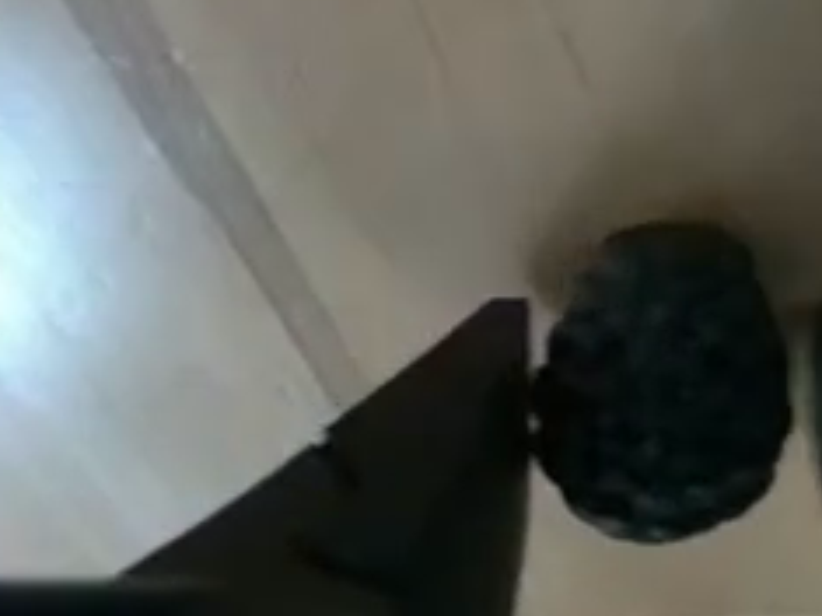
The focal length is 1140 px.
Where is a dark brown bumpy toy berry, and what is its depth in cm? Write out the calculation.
Position in the image: (662, 379)
Edges: (662, 222), (662, 544)
Apparent size = 544 - 222 = 322 px
Real size ≈ 2.7 cm
Depth = focal length * real size / apparent size = 1140 * 2.7 / 322 = 9.6 cm
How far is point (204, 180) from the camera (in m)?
0.10
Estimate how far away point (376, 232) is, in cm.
10.4
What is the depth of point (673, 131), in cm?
9.3
